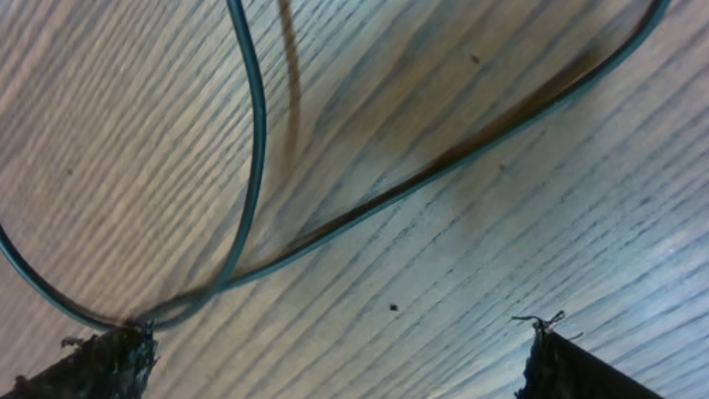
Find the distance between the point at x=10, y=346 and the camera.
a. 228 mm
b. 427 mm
a.

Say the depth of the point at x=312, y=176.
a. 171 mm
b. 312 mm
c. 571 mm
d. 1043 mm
a.

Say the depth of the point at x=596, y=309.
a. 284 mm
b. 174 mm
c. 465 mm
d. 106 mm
b.

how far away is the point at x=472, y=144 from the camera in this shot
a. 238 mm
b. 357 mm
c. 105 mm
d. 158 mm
d.

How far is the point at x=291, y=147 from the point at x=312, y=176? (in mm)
14 mm

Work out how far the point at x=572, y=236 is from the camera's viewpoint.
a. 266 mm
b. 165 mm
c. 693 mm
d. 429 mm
b.

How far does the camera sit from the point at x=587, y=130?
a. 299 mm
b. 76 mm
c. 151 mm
c.

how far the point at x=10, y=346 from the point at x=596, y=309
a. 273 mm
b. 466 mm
a.

